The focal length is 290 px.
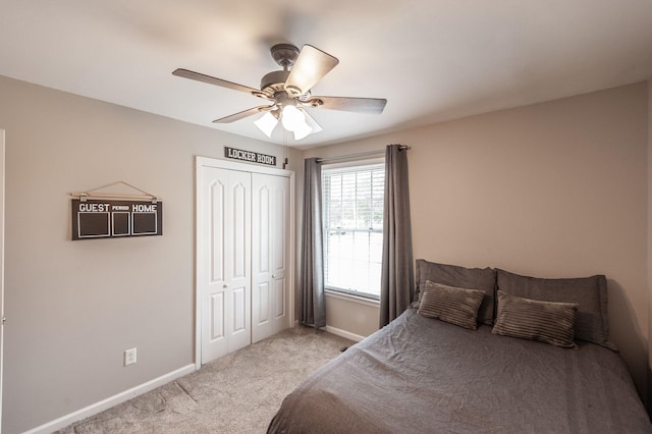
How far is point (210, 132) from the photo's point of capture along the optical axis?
304 centimetres

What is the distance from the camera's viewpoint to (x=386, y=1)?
1258mm

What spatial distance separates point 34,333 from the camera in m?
2.02

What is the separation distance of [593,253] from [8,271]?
414cm

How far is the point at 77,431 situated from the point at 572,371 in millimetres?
3245

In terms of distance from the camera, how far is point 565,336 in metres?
1.91

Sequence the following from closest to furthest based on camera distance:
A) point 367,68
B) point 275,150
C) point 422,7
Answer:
point 422,7
point 367,68
point 275,150

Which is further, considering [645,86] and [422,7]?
[645,86]

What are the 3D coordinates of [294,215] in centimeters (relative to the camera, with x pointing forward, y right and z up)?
(399, -43, 2)

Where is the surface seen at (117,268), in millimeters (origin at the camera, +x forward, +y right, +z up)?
(2400, -1724, -426)

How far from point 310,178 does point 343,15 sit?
2.53 meters

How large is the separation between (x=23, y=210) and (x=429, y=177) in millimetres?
3321

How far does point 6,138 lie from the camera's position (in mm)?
1929

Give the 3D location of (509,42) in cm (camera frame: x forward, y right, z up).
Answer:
(156, 99, 94)

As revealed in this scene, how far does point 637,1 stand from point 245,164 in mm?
3112

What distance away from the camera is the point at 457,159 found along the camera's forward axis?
2836mm

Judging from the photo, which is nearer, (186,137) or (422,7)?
(422,7)

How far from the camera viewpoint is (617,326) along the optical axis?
211cm

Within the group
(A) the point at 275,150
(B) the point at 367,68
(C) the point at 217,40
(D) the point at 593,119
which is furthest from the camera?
(A) the point at 275,150

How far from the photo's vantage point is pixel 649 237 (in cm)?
198

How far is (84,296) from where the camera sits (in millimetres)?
2230

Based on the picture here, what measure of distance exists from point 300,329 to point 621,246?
3.31 metres

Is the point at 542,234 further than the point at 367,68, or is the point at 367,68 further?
the point at 542,234
